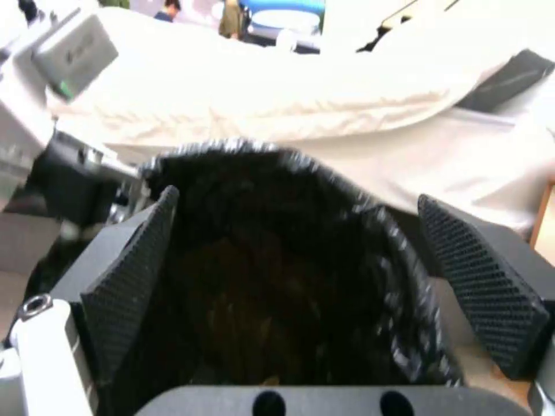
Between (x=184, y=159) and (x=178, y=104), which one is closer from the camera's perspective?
(x=184, y=159)

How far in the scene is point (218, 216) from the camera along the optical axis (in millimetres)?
262

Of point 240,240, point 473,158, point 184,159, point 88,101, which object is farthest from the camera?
point 473,158

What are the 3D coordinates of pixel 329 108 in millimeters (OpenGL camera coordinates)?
(107, 155, -581)

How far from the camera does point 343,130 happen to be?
60.1 centimetres

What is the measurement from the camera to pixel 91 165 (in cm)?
17.1

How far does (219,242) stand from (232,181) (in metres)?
0.060

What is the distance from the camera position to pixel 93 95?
1.786 feet

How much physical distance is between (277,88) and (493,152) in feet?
1.789

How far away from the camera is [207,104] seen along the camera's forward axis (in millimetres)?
550

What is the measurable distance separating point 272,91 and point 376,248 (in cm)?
40.5

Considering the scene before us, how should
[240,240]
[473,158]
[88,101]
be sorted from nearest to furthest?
[240,240] → [88,101] → [473,158]

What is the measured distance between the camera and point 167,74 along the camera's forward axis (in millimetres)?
547

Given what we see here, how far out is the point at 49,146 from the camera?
0.161 meters

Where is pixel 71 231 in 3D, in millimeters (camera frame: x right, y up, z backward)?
(-130, -11, -176)

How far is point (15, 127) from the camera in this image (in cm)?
14.6

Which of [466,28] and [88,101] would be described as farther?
[466,28]

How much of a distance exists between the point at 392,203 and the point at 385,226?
19.95 inches

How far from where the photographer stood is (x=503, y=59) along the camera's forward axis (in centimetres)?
66.4

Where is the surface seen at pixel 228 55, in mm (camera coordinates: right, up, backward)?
(-101, 234, -575)

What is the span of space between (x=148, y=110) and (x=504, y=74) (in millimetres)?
887

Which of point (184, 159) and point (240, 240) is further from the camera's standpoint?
point (240, 240)

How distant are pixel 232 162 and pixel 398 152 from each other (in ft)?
1.716
